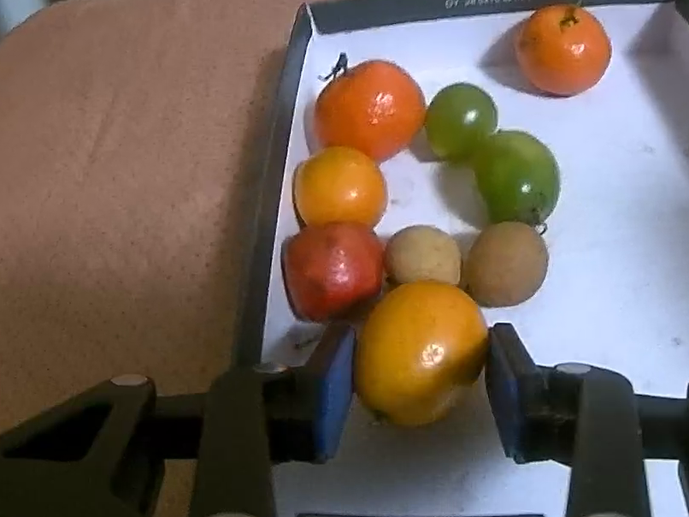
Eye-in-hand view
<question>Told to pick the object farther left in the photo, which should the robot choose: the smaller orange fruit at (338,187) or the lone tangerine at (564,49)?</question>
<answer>the smaller orange fruit</answer>
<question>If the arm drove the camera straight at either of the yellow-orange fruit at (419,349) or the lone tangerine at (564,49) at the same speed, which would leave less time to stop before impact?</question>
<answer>the yellow-orange fruit</answer>
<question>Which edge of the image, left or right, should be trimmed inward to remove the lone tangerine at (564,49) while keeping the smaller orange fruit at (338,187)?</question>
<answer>right</answer>
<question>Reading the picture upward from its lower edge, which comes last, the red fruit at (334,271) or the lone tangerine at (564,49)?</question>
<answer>the lone tangerine</answer>
